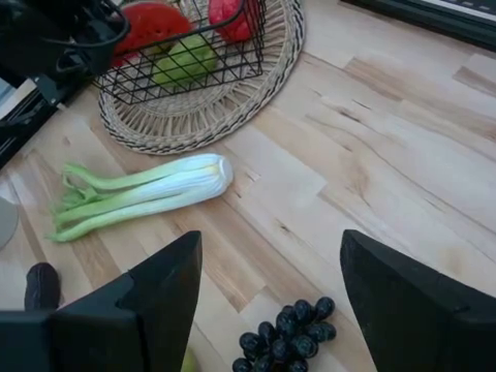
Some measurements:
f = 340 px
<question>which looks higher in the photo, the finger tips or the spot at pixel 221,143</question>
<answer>the spot at pixel 221,143</answer>
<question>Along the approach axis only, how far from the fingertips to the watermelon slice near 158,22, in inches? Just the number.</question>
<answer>16.1</answer>
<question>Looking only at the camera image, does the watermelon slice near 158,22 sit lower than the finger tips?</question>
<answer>no</answer>
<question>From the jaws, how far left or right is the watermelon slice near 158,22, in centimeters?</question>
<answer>left by 12.7</answer>
